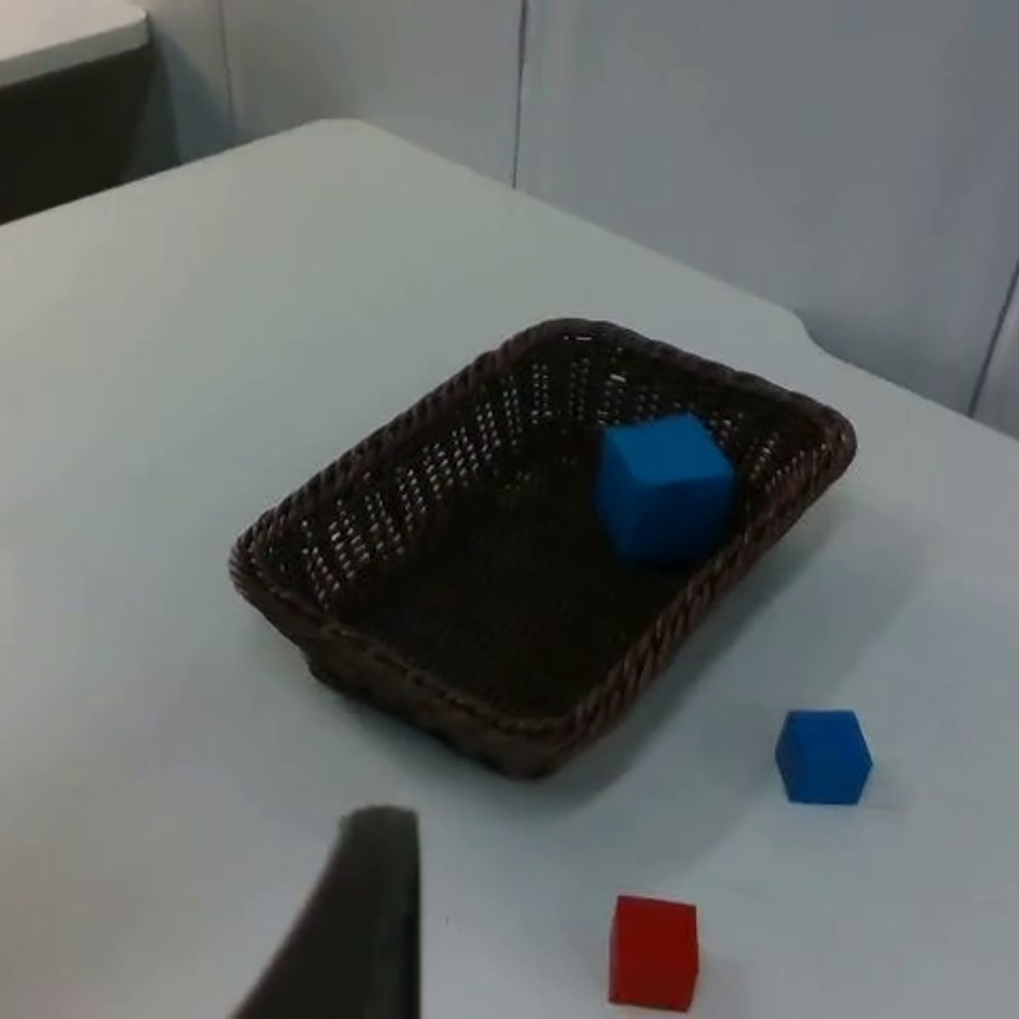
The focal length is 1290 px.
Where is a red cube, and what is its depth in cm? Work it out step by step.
Location: (654, 950)
Edge pixels: (609, 950), (698, 957)
Size in pixels = √((698 − 609)² + (957 − 950)²) = 89 px
Actual size ≈ 3.2 cm
Depth = focal length × actual size / size in pixels = 1290 × 3.2 / 89 = 46.4 cm
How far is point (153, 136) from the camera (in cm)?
141.2
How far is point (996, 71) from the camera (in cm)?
70.5
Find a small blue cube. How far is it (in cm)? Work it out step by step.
Location: (826, 756)
Edge pixels: (775, 757), (871, 757)
Size in pixels = 871 − 775 = 96 px
Actual size ≈ 4.0 cm
Depth = focal length × actual size / size in pixels = 1290 × 4.0 / 96 = 53.8 cm
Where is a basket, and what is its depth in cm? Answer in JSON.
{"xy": [270, 561], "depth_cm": 59.0}
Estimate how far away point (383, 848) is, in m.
0.104
